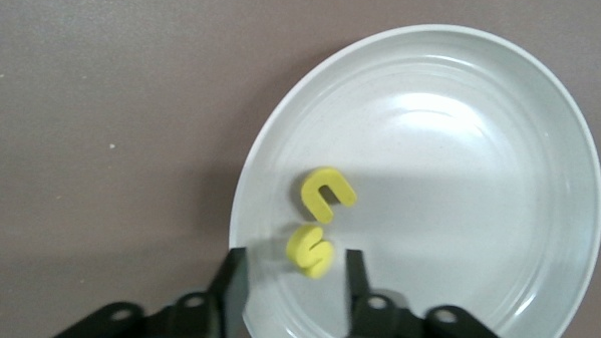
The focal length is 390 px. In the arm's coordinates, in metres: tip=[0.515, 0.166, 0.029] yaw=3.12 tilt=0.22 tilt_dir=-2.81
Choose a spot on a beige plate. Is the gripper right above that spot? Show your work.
Beige plate: at (482, 149)
Going straight down, the gripper lands at: (291, 253)
Gap right in the image ~ 0.107 m
Gap up in the image ~ 0.046 m
Image right, in the arm's axes = (cos(yaw), sin(yaw)) = (cos(3.12), sin(3.12)) = (-1.000, 0.022)
Image up, in the arm's axes = (-sin(yaw), cos(yaw)) = (-0.022, -1.000)
Move = gap right * image right + gap up * image up = 0.107 * (-1.000, 0.022) + 0.046 * (-0.022, -1.000) = (-0.108, -0.044) m
Target = tip + move = (0.515, 0.166) + (-0.108, -0.044) = (0.407, 0.122) m
Length of the move = sqrt((-0.108)**2 + (-0.044)**2) = 0.117 m
Lined up (within 0.02 m)? 0.117 >= 0.02, so no
